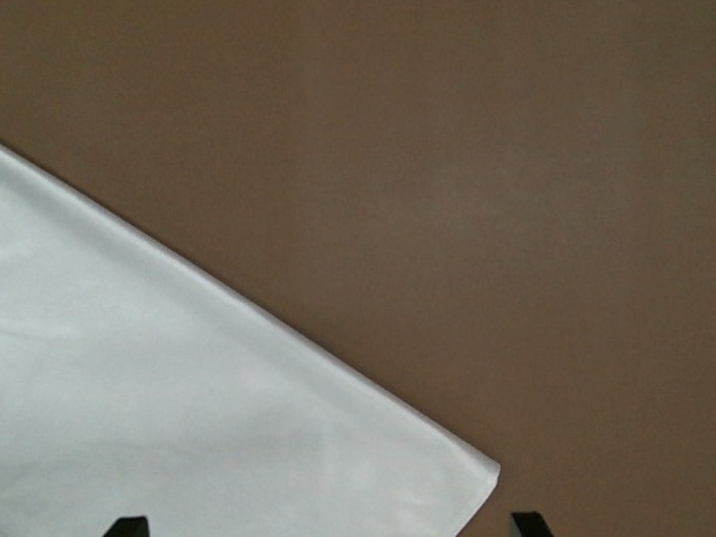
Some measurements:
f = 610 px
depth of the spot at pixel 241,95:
0.597 m
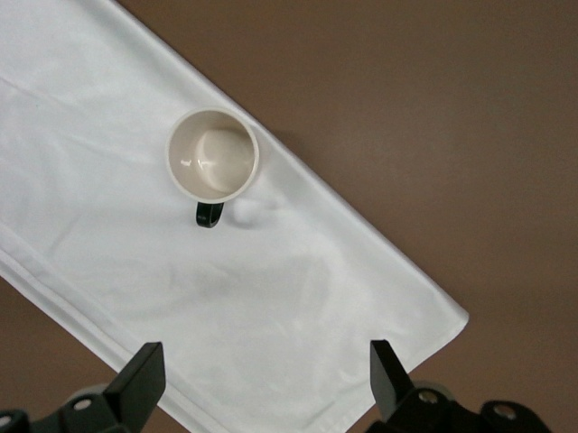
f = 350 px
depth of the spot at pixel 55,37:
0.409 m
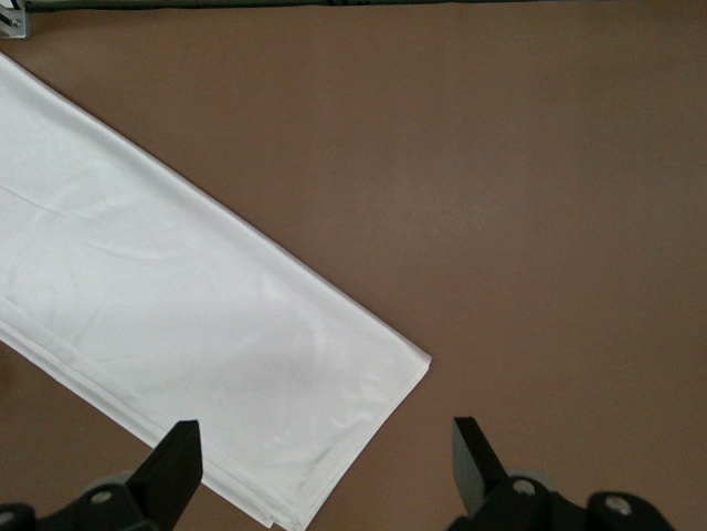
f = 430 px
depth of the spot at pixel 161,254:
0.649 m
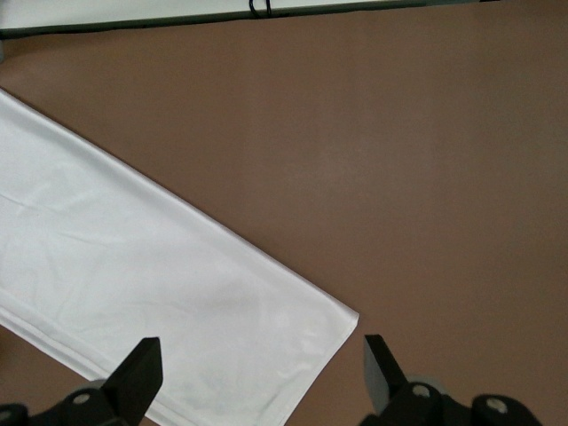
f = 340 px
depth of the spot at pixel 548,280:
0.594 m
